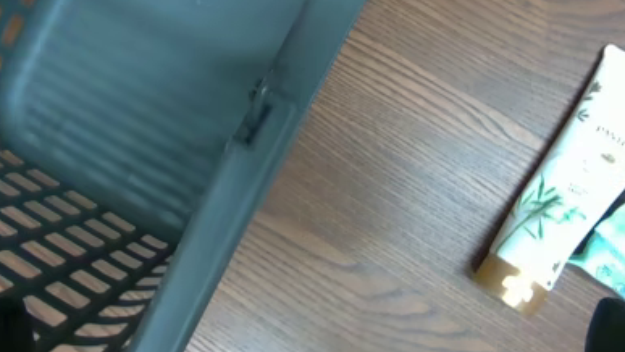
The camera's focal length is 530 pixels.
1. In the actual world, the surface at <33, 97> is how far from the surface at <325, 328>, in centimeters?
32.5
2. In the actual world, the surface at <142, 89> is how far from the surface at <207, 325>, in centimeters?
20.9
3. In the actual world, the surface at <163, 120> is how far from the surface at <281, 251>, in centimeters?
15.0
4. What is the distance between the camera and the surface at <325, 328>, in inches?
17.4
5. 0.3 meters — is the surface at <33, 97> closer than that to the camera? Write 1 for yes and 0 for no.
0
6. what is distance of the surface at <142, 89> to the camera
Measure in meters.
0.446
